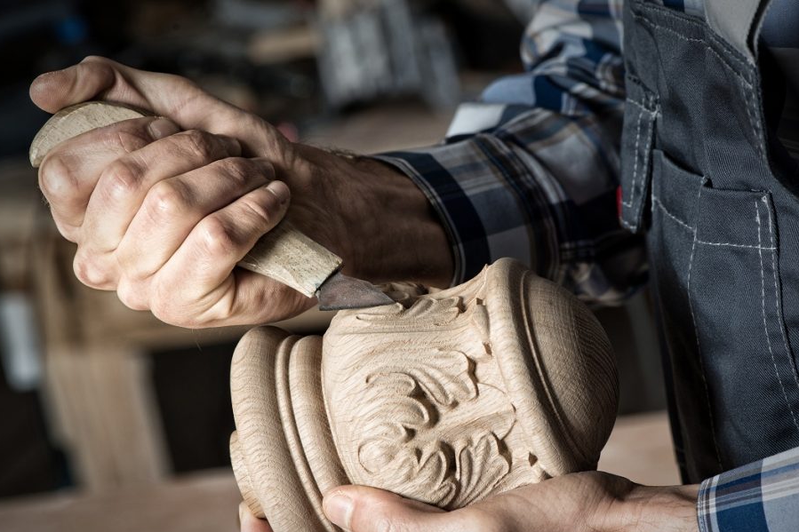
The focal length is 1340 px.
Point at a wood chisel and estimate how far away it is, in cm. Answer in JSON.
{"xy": [266, 254], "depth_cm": 52.7}
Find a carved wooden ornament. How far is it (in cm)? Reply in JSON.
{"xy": [419, 407], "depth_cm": 53.3}
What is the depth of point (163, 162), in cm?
52.5
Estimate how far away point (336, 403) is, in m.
0.540
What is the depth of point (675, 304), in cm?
60.5
